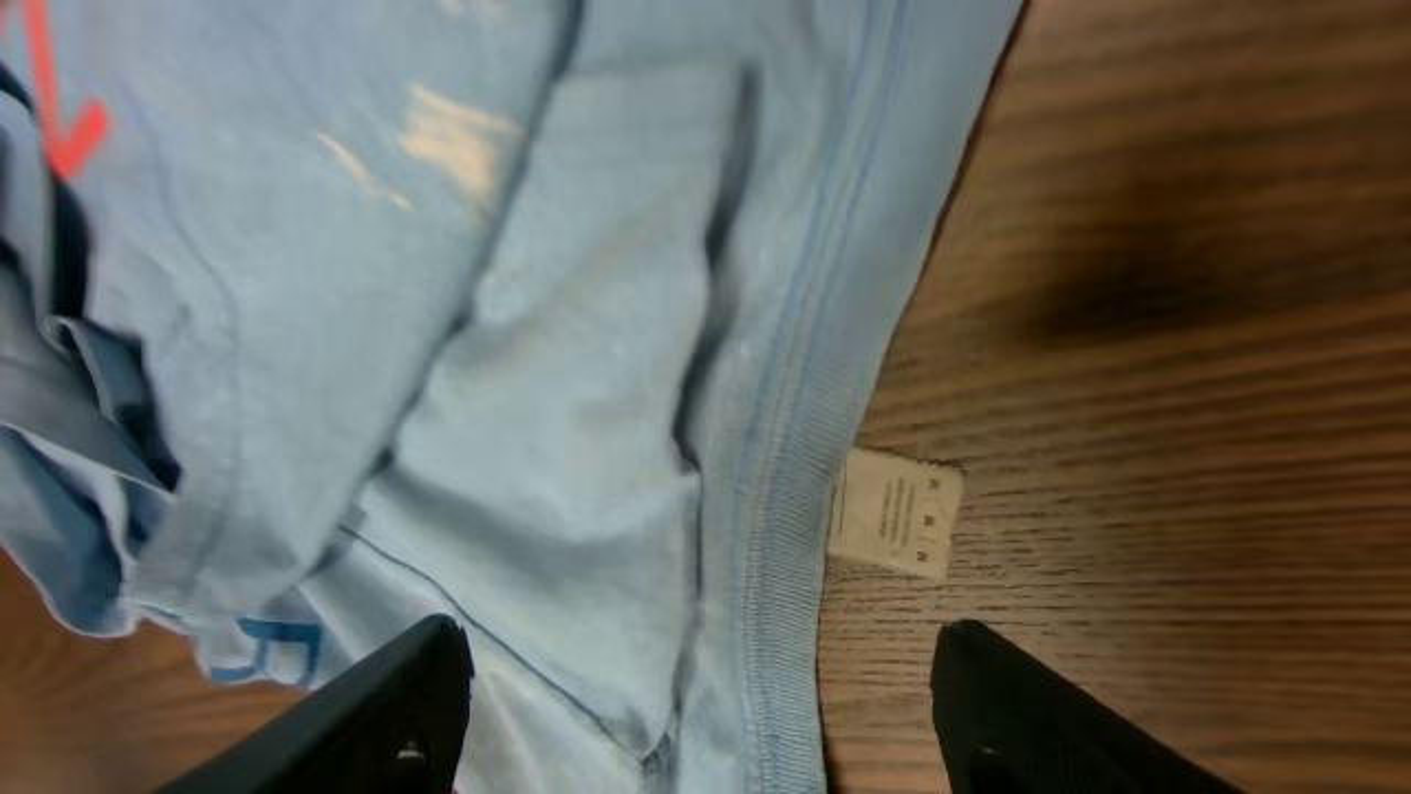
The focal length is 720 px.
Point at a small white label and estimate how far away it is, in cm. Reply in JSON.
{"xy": [894, 492], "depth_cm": 14.8}
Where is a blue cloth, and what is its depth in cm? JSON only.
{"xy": [512, 239], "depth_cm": 15.9}
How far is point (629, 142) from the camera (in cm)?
14.3
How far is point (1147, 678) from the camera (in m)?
0.141
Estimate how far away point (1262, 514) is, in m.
0.123
